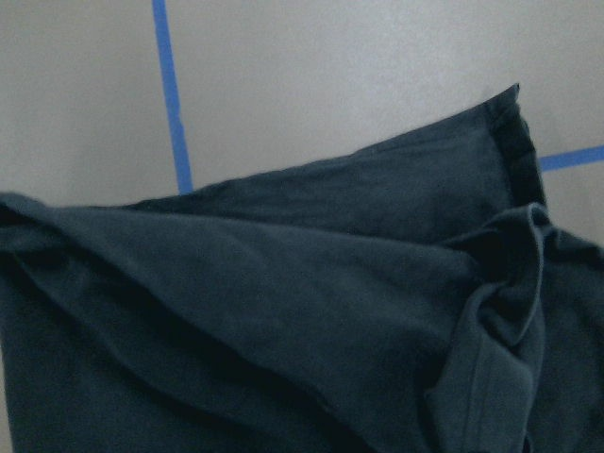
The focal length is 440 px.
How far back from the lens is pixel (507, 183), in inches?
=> 10.8
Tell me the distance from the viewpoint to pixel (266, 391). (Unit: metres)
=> 0.262
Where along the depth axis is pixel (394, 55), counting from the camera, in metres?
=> 0.303
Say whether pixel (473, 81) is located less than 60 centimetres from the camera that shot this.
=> yep
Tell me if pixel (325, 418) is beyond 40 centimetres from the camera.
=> nope
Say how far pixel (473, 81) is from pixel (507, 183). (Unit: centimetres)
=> 7.5
